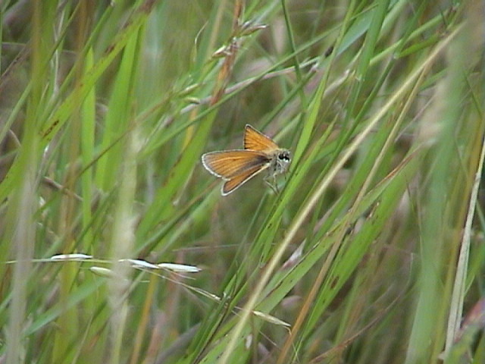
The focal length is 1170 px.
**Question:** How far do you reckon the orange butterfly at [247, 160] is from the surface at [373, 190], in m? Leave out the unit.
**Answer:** 0.029

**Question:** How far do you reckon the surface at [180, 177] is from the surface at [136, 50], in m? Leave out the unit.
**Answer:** 0.026

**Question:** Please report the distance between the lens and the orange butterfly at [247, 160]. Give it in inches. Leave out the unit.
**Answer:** 8.9

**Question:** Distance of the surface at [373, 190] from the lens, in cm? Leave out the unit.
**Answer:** 21.0

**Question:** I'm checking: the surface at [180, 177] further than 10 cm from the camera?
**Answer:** yes

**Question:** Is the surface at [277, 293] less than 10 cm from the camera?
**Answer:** no

